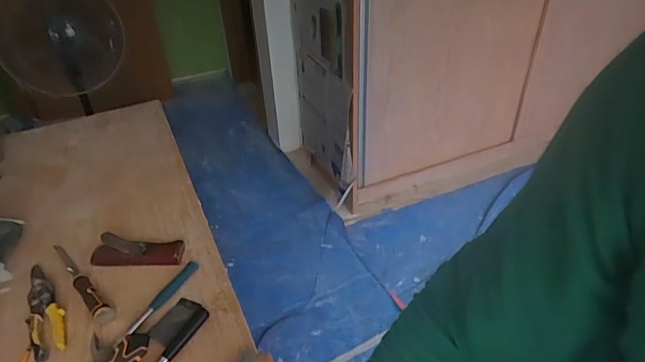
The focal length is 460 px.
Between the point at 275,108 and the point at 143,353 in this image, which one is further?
the point at 275,108

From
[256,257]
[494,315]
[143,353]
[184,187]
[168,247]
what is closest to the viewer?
[494,315]

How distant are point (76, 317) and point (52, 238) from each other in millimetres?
274

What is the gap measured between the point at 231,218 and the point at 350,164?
1.955ft

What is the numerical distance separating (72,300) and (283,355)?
2.480ft

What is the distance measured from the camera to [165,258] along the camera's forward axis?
38.47 inches

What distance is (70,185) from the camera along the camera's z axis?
1.236 meters

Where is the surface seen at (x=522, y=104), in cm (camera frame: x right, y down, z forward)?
(90.5, -34.5, 208.3)

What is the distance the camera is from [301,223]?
1.974 meters

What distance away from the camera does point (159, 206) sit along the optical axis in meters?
1.102

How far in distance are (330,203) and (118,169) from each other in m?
0.979

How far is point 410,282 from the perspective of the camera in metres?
1.638

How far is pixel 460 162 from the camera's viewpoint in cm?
207.2

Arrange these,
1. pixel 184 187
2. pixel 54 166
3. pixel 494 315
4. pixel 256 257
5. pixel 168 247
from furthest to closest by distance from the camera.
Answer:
pixel 256 257 > pixel 54 166 > pixel 184 187 > pixel 168 247 > pixel 494 315

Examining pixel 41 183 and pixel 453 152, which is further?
pixel 453 152

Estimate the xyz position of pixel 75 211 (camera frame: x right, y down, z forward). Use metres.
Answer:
(-0.602, 0.074, 1.111)

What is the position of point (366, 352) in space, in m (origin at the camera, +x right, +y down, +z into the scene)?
(0.140, 0.545, 1.460)

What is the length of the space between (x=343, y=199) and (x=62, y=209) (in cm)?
101.5

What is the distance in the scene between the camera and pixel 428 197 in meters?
2.079

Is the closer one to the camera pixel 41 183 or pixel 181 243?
pixel 181 243

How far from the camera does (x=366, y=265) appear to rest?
174.8cm

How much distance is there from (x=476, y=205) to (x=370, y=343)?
776mm

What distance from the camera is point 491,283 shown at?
10.60 inches
